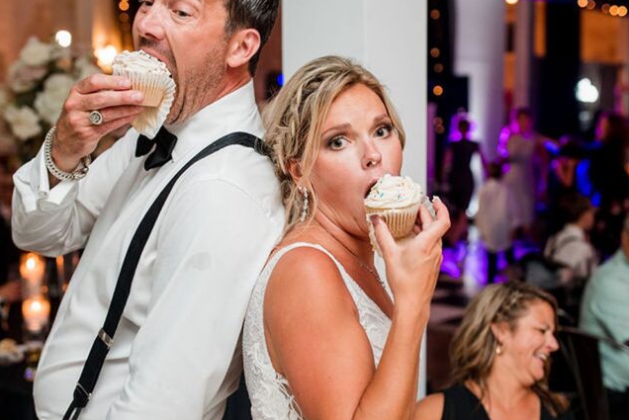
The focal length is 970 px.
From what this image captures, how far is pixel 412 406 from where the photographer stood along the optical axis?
1.47m

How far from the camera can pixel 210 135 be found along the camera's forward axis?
1900 mm

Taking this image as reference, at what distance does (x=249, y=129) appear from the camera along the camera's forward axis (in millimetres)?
1926

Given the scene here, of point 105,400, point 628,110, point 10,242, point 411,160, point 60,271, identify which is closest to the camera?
point 105,400

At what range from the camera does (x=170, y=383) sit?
5.47 ft

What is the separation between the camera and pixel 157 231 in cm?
179

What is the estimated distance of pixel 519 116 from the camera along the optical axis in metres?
10.8

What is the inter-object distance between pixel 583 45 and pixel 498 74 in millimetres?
5343

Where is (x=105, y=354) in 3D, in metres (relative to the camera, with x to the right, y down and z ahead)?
(-0.39, 0.27, 1.84)

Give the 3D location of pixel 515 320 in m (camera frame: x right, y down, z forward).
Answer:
(0.58, 0.32, 2.83)

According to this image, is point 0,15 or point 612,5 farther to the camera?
point 612,5

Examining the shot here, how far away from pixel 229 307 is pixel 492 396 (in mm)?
1272

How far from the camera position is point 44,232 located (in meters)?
2.13

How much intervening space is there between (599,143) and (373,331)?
7144 mm

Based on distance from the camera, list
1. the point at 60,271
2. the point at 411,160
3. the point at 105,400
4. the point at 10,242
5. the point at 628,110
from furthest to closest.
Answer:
1. the point at 628,110
2. the point at 10,242
3. the point at 60,271
4. the point at 411,160
5. the point at 105,400

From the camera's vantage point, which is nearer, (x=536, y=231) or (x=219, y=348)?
(x=219, y=348)

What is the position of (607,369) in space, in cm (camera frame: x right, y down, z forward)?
(122, 66, 406)

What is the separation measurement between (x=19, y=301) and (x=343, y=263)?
11.4 ft

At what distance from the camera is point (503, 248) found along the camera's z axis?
10.0m

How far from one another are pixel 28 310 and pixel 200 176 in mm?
2120

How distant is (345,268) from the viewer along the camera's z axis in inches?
68.0

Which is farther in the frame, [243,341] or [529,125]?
[529,125]

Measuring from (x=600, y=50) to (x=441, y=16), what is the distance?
33.0 feet
